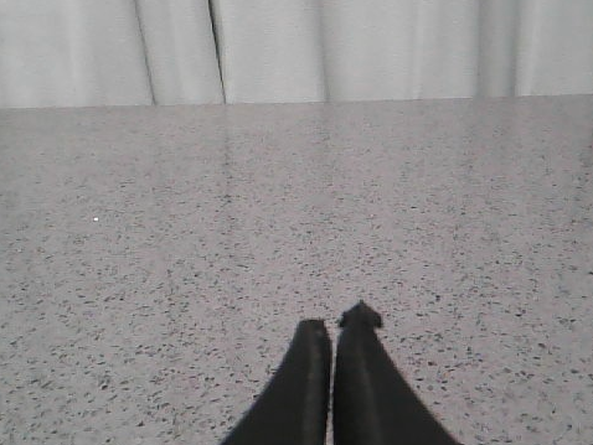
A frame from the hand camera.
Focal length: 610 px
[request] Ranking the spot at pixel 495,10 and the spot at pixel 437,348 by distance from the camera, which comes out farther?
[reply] the spot at pixel 495,10
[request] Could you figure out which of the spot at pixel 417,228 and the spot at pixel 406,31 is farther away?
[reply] the spot at pixel 406,31
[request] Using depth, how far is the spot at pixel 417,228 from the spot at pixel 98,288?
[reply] 7.1 inches
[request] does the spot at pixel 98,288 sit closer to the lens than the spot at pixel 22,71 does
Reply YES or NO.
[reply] YES
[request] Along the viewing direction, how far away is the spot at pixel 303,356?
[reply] 3.8 inches
